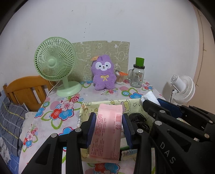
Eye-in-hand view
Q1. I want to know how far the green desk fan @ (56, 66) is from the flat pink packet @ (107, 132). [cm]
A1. 34 cm

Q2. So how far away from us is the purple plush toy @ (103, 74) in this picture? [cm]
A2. 45 cm

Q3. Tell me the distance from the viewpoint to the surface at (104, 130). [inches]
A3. 4 in

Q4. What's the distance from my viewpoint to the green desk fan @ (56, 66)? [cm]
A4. 29 cm

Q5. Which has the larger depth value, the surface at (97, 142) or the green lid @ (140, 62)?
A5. The green lid @ (140, 62)

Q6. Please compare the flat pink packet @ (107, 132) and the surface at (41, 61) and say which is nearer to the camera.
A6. The flat pink packet @ (107, 132)

